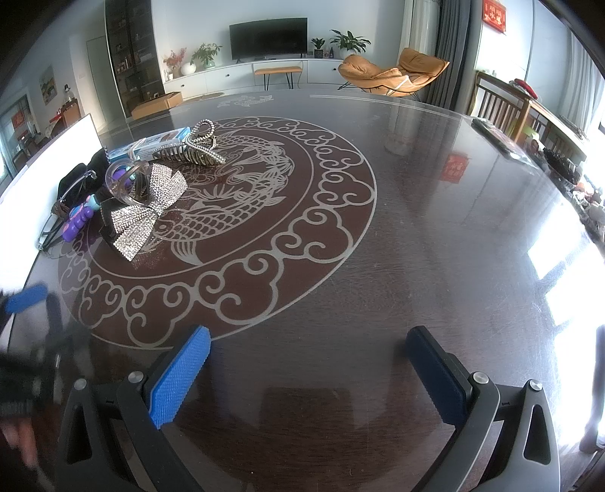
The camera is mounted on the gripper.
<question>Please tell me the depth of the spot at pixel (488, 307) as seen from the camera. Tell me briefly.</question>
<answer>That's 0.123 m.</answer>
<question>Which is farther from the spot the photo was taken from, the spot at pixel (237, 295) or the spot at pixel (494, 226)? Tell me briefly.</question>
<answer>That would be the spot at pixel (494, 226).</answer>
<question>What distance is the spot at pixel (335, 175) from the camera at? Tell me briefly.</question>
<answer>Somewhere near 0.203 m.</answer>
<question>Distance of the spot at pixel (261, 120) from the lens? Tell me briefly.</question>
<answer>The depth is 0.293 m.</answer>
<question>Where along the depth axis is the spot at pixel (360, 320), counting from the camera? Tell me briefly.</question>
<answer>Roughly 0.124 m from the viewpoint.</answer>
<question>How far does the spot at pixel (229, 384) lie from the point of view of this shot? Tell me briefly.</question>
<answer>Roughly 0.102 m from the viewpoint.</answer>
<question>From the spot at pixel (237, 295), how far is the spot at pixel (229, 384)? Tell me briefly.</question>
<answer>Roughly 0.052 m.</answer>
